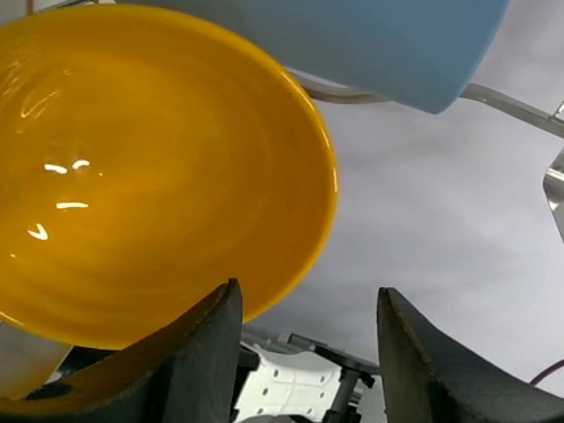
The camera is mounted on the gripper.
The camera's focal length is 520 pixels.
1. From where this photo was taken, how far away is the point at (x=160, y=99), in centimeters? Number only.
17
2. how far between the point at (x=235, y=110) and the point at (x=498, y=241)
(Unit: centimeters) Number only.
55
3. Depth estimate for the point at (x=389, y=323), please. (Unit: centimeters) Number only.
12
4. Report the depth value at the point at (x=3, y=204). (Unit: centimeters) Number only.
17
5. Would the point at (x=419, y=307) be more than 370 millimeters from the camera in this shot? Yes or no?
Yes.
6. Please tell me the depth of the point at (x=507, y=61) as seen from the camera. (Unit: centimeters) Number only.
52
